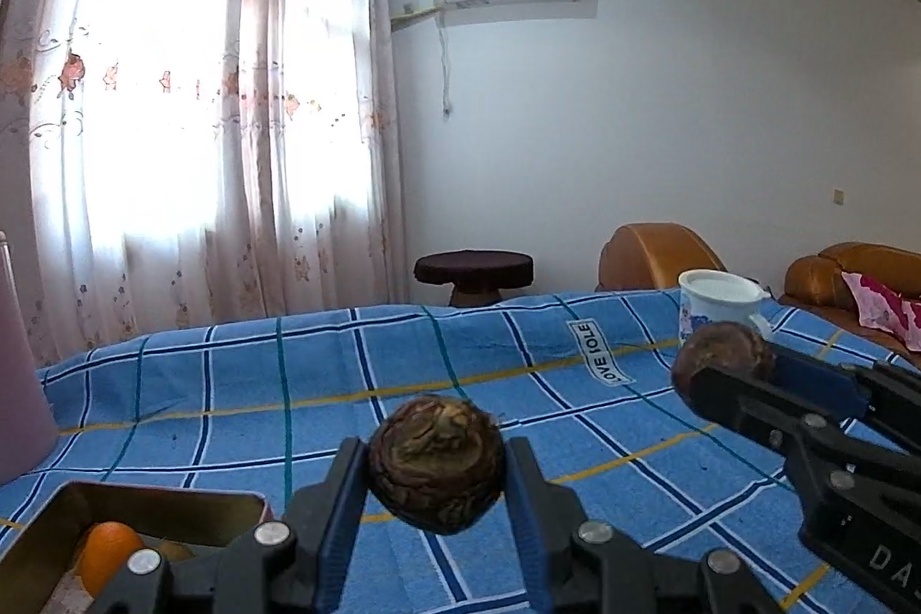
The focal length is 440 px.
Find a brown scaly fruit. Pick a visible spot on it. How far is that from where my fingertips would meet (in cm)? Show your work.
Where the fingertips would meet: at (433, 453), depth ≈ 13.1 cm
Brown scaly fruit: at (437, 452), depth ≈ 10.7 cm
Forward = object depth - fingertip depth = 10.7 - 13.1 = -2.4 cm
Right of the fingertips ≈ 0.1 cm
Down from the fingertips ≈ -0.7 cm
Straight-line distance = sqrt(forward^2 + right^2 + down^2) = sqrt((-2.4)^2 + 0.1^2 + (-0.7)^2) = 2.5 cm
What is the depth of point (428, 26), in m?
2.19
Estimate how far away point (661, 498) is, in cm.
23.5
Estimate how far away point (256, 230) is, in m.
1.41
